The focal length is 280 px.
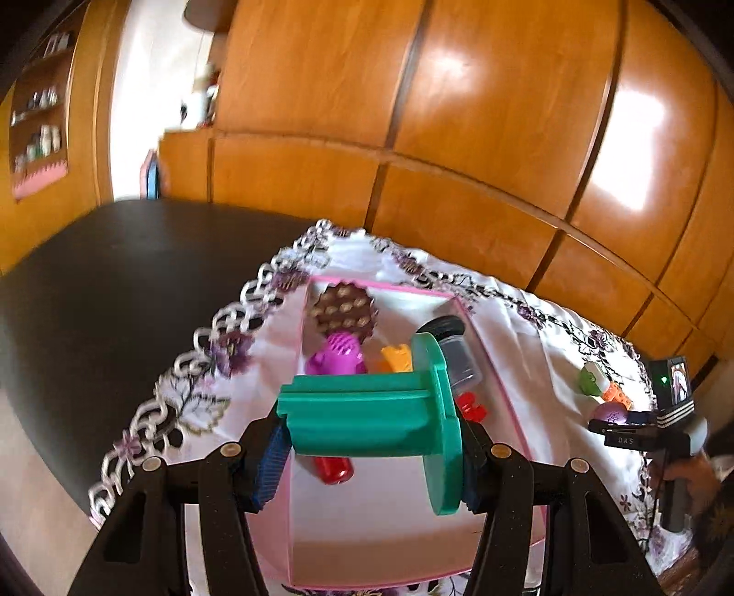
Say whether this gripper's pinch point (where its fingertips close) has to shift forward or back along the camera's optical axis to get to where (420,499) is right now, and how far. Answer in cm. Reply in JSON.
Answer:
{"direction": "forward", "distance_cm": 4.7}

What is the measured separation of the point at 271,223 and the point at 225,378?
0.347 meters

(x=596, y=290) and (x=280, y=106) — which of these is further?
(x=596, y=290)

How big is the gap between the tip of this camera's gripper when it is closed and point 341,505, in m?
0.102

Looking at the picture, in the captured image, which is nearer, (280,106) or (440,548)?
(440,548)

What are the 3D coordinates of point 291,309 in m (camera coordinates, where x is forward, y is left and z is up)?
(0.314, 0.084, 0.012)

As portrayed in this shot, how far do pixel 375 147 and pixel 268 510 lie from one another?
1.775 feet

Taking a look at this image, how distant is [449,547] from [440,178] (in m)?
0.534

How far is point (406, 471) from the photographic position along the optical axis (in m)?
0.194

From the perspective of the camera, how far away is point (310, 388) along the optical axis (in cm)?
10.0

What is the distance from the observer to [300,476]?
6.91 inches

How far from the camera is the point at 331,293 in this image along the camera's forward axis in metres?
0.267

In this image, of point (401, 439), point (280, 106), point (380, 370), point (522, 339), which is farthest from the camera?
point (280, 106)

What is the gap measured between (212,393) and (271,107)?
1.708 ft

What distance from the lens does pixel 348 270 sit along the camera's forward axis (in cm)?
39.7

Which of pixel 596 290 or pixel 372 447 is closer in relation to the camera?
pixel 372 447

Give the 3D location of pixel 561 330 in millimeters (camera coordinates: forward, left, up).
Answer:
(431, -363, -20)

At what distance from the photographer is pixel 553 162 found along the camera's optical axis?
381 millimetres

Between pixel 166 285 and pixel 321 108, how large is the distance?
15.87 inches

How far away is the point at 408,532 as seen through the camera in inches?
6.14

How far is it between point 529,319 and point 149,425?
53.0 cm

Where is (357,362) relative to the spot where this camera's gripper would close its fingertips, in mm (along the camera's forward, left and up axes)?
(110, 7, -2)

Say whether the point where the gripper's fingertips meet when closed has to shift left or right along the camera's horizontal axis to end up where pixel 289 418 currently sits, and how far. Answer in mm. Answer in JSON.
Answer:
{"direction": "left", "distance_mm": 26}

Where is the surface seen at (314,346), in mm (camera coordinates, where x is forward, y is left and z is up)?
(273, 49, -26)

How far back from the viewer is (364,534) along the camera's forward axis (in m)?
0.151

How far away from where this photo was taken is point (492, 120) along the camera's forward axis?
1.208 feet

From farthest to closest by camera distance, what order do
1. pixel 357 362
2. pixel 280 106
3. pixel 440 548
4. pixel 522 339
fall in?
pixel 280 106 > pixel 522 339 > pixel 357 362 > pixel 440 548
